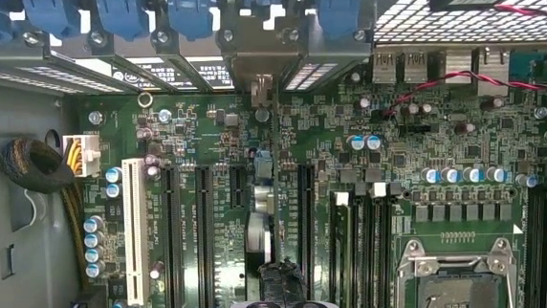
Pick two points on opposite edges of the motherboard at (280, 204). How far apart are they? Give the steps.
True size ≈ 27.5 cm
Opposite edges: (84, 196), (528, 216)
Size in the image = √((528 − 84)² + (216 − 196)²) = 444 px
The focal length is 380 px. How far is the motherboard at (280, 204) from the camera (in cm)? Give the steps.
Distance from the camera = focal length × true size ÷ size in the image = 380 × 27.5 ÷ 444 = 23.5 cm
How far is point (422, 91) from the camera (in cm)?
22.5
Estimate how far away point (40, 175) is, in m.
0.170
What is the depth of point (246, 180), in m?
0.228
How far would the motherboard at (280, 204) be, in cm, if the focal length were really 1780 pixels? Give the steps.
Distance from the camera = focal length × true size ÷ size in the image = 1780 × 27.5 ÷ 444 = 110.2 cm
